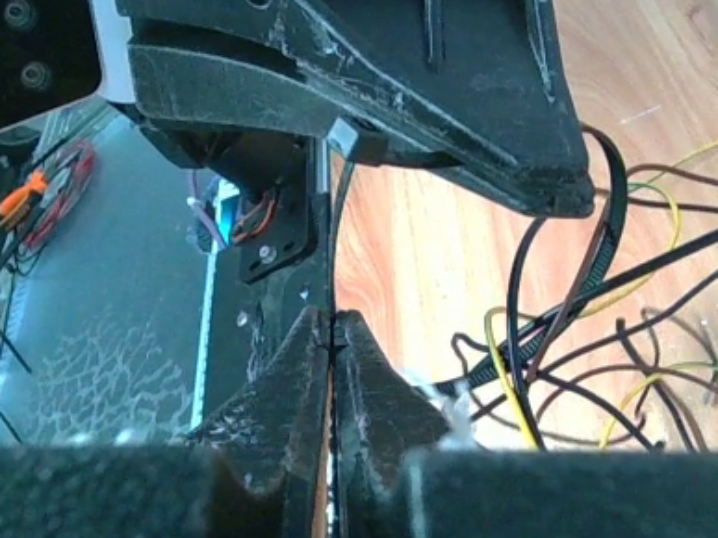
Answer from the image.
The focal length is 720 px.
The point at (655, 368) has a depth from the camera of 12.4 inches.
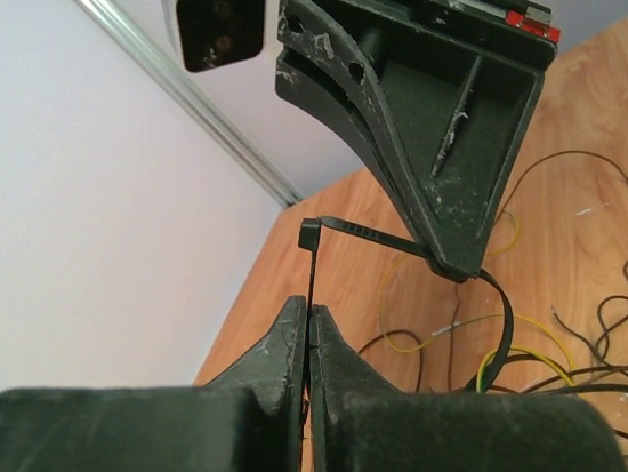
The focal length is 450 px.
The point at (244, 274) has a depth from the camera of 31.5 inches.
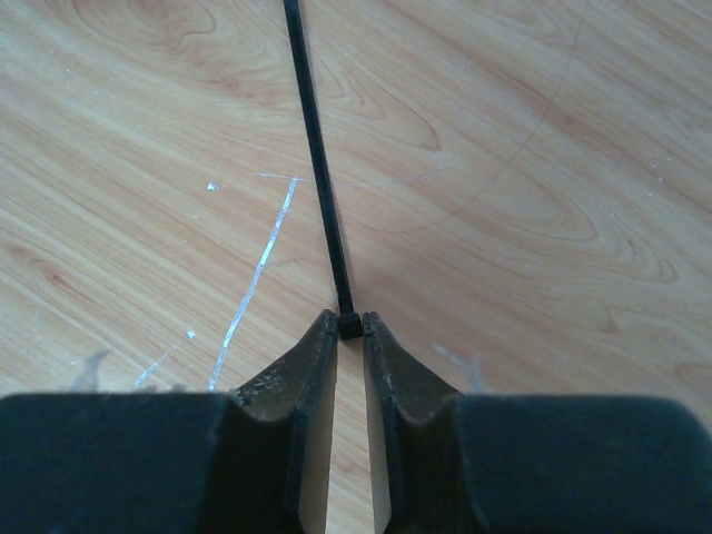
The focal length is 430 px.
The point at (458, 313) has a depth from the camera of 6.0 inches.
